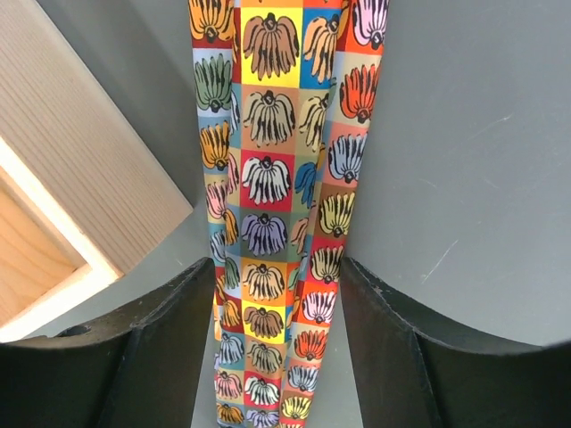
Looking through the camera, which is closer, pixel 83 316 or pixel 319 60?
pixel 319 60

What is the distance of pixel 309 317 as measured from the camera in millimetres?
156

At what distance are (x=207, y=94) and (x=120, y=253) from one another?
6.1 cm

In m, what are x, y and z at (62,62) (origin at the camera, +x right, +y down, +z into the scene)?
(-0.080, -0.055, 0.124)

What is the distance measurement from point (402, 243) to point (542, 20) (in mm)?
84

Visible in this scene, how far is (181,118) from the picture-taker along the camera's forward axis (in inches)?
5.39

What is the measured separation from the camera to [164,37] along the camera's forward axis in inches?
4.94

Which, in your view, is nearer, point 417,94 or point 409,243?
point 417,94

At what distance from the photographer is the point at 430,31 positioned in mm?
109

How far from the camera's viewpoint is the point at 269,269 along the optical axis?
142 millimetres

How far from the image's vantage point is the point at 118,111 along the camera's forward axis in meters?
0.138

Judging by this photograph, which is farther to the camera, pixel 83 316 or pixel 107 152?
pixel 83 316

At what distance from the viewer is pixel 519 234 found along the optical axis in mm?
131

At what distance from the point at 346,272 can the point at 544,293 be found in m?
0.082

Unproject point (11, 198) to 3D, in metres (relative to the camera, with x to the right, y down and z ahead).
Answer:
(-0.130, -0.009, 0.164)

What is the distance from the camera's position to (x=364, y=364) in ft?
0.344

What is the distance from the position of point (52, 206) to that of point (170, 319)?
4.8cm

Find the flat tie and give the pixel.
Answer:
(268, 134)
